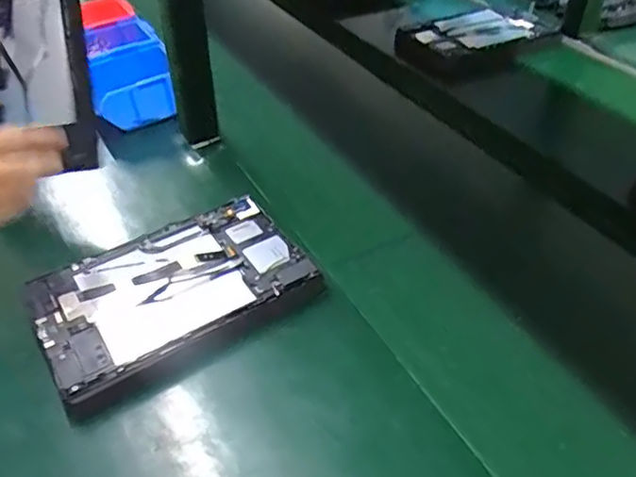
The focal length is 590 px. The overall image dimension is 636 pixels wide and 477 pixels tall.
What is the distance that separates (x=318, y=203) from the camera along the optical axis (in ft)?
3.512

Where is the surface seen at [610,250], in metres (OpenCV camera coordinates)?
(0.543, 0.022, 1.095)

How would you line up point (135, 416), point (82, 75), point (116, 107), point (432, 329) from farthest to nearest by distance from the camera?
point (116, 107)
point (82, 75)
point (432, 329)
point (135, 416)

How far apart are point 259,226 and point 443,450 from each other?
28.7cm

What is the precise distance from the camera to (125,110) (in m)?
0.800

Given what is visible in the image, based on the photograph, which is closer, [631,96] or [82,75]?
[82,75]

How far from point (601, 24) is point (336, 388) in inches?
34.45

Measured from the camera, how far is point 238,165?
0.757m

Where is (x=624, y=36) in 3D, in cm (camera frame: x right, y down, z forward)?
(53.0, -35.0, 101.9)

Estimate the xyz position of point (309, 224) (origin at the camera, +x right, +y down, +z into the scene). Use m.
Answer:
(-0.015, -0.025, 1.081)

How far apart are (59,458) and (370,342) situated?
10.65 inches

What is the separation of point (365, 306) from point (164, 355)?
19.1cm

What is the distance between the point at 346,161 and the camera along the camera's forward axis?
3.454ft

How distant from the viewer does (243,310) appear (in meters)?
0.532

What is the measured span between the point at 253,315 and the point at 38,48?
1.226ft

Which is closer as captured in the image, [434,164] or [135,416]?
[135,416]

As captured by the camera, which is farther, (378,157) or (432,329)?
(378,157)

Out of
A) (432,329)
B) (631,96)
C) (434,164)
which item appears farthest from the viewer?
(434,164)

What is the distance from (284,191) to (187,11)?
0.408m

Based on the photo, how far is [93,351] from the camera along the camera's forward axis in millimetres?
494

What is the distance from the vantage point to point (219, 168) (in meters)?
0.759

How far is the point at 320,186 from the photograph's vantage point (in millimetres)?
1054

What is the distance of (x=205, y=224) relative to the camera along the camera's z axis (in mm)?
618
